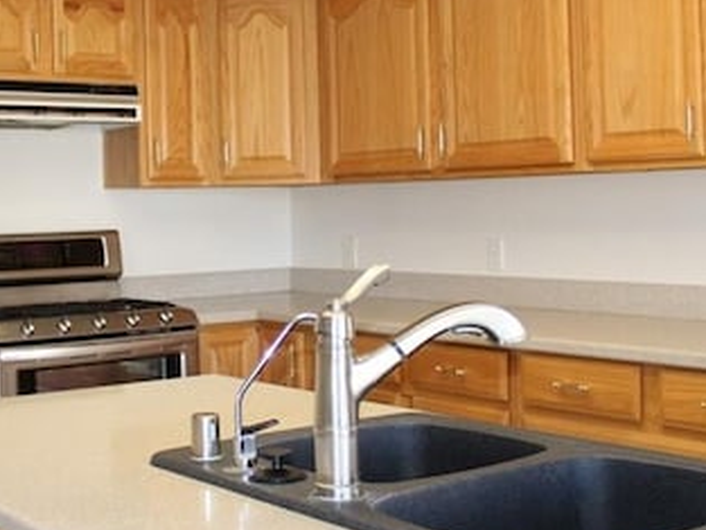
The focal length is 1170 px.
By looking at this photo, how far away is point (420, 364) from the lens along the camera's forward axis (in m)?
3.85

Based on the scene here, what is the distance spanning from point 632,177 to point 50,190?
2.21 metres

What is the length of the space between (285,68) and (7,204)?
1223 mm

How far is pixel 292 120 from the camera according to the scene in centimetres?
469

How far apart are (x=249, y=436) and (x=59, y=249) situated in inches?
118

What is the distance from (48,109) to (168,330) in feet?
2.95

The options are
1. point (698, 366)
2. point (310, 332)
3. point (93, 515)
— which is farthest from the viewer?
point (310, 332)

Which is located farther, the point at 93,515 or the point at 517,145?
the point at 517,145

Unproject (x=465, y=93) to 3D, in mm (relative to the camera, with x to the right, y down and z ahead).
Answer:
(383, -587, 4033)

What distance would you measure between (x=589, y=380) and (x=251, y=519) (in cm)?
202

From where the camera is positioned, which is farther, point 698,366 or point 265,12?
point 265,12

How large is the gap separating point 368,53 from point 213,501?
309 centimetres

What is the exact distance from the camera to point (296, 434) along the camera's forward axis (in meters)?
1.95

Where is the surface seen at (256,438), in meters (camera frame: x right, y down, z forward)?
(-0.15, 0.27, 1.84)

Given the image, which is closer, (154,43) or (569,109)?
(569,109)

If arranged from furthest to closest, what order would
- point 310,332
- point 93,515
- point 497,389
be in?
point 310,332 → point 497,389 → point 93,515

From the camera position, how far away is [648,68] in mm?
3479

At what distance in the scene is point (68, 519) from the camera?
1.45 meters

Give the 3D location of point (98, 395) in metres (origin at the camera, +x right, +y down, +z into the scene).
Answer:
(-0.53, 0.27, 2.42)

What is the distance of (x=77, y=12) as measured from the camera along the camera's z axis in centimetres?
429

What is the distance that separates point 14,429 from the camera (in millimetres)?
2046

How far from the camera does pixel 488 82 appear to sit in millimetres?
3952

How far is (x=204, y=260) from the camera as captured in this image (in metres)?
5.03
